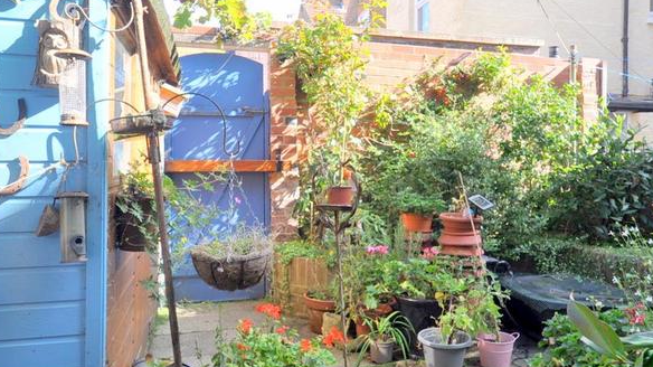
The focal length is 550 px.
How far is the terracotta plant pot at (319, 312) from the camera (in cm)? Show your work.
Endpoints: (317, 296), (318, 334)
Real span ≈ 28.8 cm
Span in pixels = √((318 - 317)² + (334 - 296)²) = 38 px
Distance = focal length × real span / span in pixels = 550 × 28.8 / 38 = 416.8 cm
